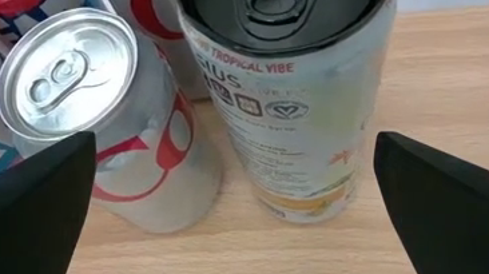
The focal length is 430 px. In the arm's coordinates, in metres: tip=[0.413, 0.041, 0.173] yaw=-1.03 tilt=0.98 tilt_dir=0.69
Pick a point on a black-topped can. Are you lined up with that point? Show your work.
Black-topped can: pixel (285, 56)
Spot straight below the gripper: (270, 259)
Error right in the picture ≈ 0.016 m
Error up in the picture ≈ 0.010 m
Picture right, in the arm's axes = (cos(yaw), sin(yaw)) = (cos(-1.03), sin(-1.03)) = (0.515, -0.857)
Picture up, in the arm's axes = (-sin(yaw), cos(yaw)) = (0.857, 0.515)
Move = error right × picture right + error up × picture up = 0.016 × (0.515, -0.857) + 0.010 × (0.857, 0.515) = (0.017, -0.009) m
Target = tip + move = (0.413, 0.041) + (0.017, -0.009) = (0.430, 0.032) m
Length of the move = √(0.017² + (-0.009)²) = 0.019 m
Lined up (within 0.02 m)? 0.019 < 0.02, so yes
